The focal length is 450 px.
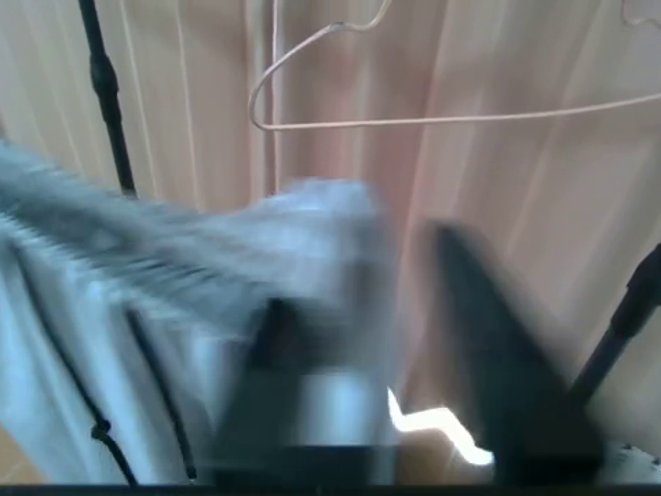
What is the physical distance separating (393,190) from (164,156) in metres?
0.535

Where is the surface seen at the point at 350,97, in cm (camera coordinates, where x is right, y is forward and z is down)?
(3.4, 76.7, -25.8)

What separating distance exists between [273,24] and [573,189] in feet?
1.818

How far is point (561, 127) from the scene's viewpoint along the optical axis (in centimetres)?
66.1

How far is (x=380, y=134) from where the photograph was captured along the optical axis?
77.2 centimetres

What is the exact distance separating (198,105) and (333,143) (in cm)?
26.9

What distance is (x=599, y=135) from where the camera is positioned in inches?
25.48

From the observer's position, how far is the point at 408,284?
3.109 feet

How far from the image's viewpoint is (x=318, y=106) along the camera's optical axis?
0.794 meters

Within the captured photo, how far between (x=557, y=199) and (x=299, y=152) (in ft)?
1.508

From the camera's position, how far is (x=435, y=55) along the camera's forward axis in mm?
673

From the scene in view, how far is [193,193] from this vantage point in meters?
0.999

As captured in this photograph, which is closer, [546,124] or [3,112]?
[546,124]

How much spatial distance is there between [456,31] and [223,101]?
0.439 metres

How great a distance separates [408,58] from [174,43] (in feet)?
1.377

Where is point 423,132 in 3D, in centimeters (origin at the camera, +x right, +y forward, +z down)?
(15.7, 75.1, -19.4)

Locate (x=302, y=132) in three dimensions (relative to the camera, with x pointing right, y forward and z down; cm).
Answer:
(-5.1, 82.5, -21.1)

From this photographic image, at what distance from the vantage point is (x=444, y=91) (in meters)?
0.700

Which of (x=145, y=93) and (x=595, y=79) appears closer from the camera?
(x=595, y=79)

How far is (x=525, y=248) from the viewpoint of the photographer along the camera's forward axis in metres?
0.793

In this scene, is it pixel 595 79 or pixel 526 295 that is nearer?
pixel 595 79
